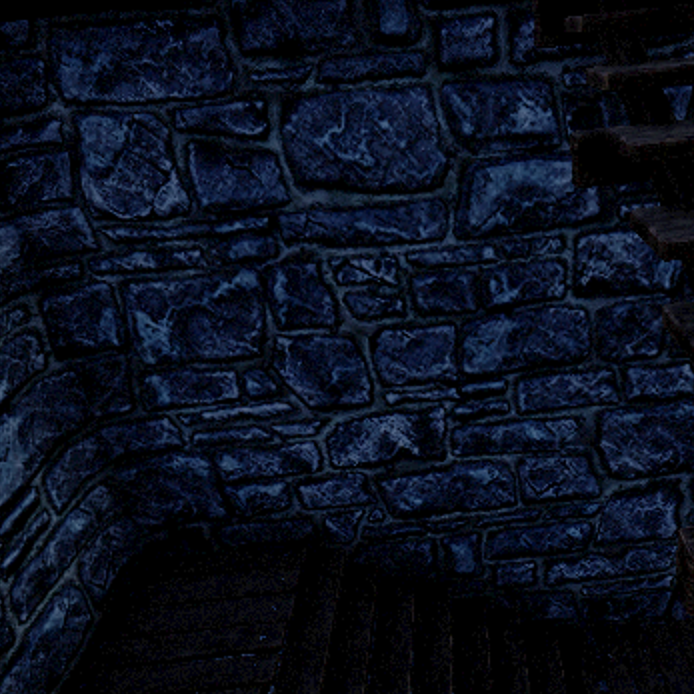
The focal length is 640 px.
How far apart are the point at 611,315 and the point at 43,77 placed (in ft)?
15.3

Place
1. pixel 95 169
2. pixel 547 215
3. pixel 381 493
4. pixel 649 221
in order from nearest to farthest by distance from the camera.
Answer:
pixel 649 221 → pixel 547 215 → pixel 95 169 → pixel 381 493

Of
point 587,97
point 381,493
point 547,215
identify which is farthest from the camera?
point 381,493

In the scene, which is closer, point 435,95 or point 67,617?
point 435,95

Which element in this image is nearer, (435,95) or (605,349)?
(435,95)

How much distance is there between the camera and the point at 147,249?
5.43 m

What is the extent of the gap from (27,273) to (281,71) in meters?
2.53

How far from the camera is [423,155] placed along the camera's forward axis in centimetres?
476

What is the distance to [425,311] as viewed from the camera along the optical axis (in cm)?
534

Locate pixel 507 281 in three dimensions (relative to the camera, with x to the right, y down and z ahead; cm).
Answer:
(134, -55, 512)

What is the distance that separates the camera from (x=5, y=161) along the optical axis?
517 centimetres

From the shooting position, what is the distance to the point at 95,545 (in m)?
6.18

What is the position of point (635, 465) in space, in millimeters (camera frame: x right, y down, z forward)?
(2745, 1119, 5760)

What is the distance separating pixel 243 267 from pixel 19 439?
206cm

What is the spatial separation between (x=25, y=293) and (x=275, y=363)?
194 cm

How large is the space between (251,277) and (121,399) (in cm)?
168

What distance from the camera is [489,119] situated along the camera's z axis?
4.57 m

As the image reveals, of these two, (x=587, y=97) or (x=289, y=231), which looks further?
(x=289, y=231)

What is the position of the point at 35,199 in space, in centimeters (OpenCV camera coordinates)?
(-229, -115, 531)

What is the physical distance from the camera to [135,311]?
5.70 metres

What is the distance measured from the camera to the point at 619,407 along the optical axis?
5.51 metres

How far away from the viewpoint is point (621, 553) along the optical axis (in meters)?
6.25

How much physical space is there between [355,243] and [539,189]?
4.99 feet
